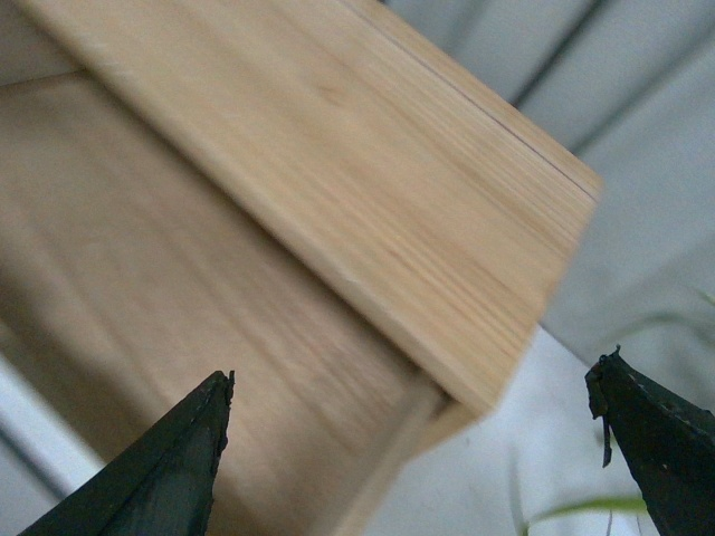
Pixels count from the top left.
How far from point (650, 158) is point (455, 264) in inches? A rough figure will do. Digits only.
10
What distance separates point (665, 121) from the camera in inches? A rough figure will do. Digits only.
14
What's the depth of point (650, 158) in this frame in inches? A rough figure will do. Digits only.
14
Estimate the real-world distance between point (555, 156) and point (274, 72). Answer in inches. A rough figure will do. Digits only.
9
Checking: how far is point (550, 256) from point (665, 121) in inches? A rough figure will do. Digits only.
8
